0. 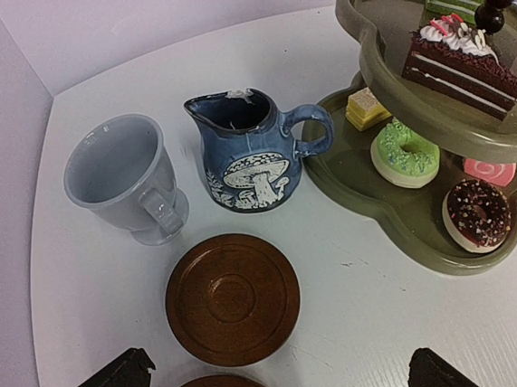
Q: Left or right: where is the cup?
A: left
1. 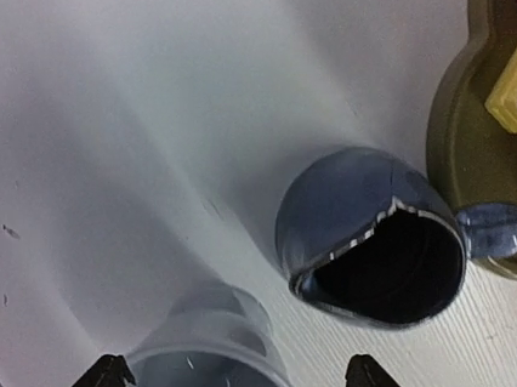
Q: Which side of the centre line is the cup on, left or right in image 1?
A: right
